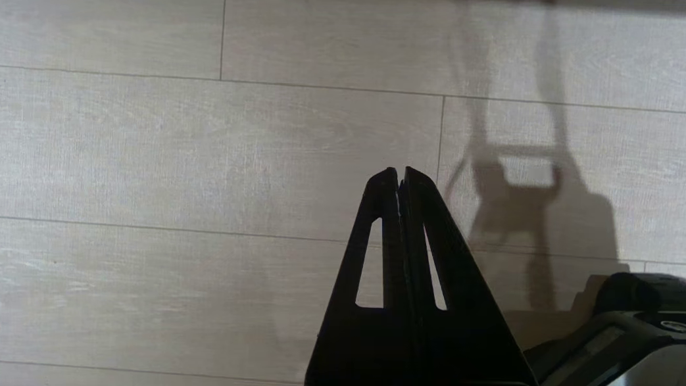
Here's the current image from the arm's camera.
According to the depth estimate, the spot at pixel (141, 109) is 57 centimeters from the camera.
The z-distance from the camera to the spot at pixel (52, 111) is 58 centimeters.
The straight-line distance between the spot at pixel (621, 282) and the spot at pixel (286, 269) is 41 centimeters.
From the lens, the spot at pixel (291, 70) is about 56 centimeters away.
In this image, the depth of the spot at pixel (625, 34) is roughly 53 centimeters.
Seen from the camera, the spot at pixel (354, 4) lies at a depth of 55 centimeters.
